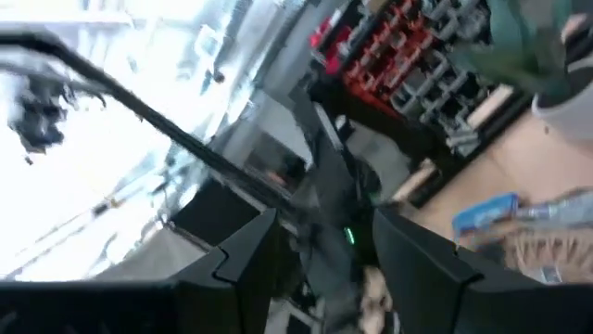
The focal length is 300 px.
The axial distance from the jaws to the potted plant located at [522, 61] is 325 millimetres.
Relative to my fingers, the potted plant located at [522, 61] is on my right.
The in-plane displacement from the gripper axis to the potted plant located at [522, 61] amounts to 289 millimetres to the right and 50 millimetres up.
